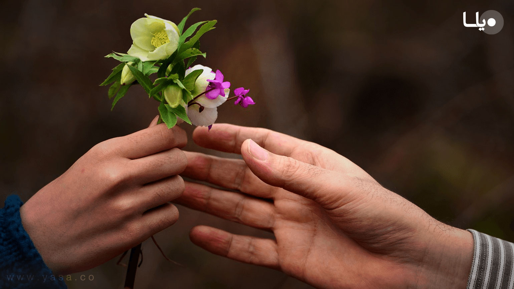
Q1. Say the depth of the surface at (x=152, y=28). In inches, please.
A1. I'd estimate 13.3 in.

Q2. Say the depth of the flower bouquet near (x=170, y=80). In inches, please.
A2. I'd estimate 12.9 in.

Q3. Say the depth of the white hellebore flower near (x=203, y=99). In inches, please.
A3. I'd estimate 13.5 in.

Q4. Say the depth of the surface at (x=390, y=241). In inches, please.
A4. I'd estimate 14.7 in.

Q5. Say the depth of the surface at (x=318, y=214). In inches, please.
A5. I'd estimate 15.9 in.

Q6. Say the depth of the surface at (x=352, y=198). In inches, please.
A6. I'd estimate 14.1 in.

